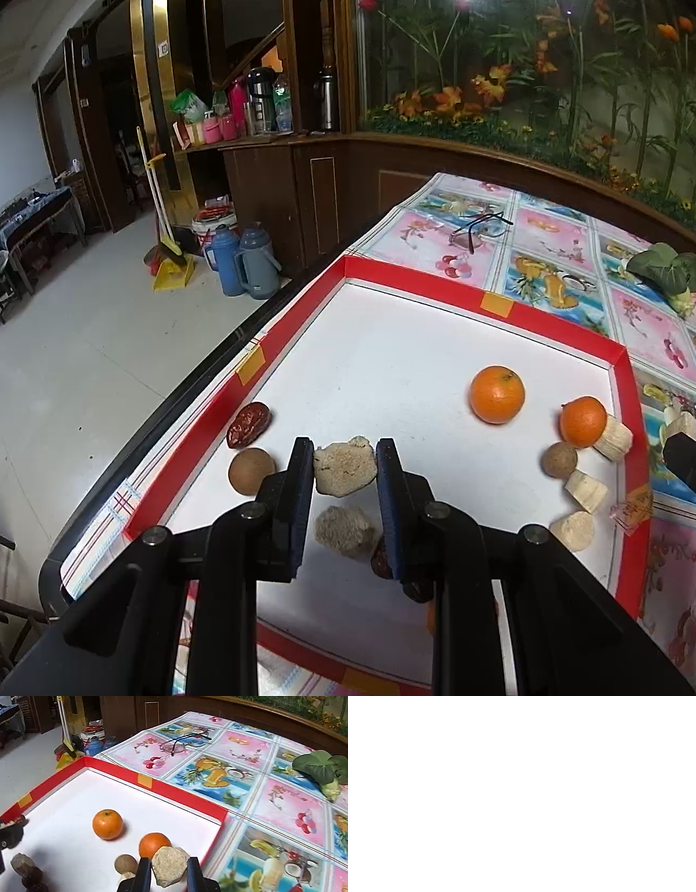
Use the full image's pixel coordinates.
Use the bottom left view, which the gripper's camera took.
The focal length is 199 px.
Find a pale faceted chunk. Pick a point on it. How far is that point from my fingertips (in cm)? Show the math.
Where the fingertips would meet: at (168, 869), depth ~ 12.9 cm
Pale faceted chunk: at (169, 865), depth ~ 12.8 cm
Forward = object depth - fingertip depth = 12.8 - 12.9 = -0.1 cm
Right of the fingertips ~ 0.1 cm
Down from the fingertips ~ -0.3 cm
Total distance = sqrt(forward**2 + right**2 + down**2) = sqrt((-0.1)**2 + 0.1**2 + (-0.3)**2) = 0.3 cm
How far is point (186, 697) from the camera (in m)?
1.19
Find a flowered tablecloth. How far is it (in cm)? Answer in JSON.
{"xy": [330, 859], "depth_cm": 20.1}
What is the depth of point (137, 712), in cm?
133.6
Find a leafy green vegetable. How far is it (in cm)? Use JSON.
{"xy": [323, 772], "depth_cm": 29.4}
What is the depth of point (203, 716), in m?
0.55
